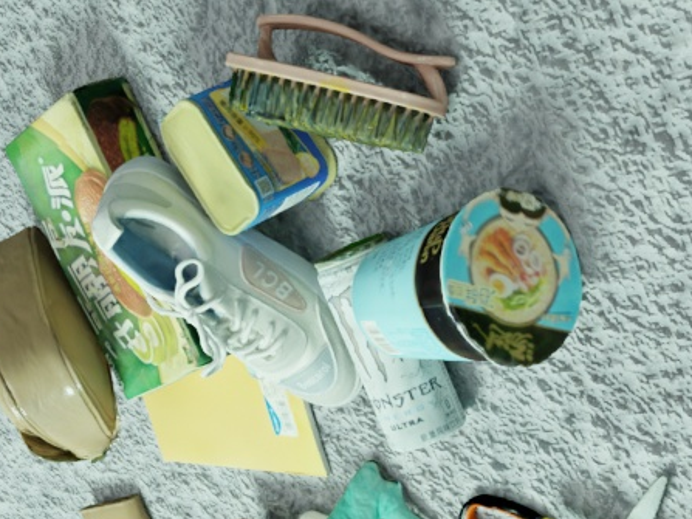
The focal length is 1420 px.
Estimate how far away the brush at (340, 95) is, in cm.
91.5
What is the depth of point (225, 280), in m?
0.969
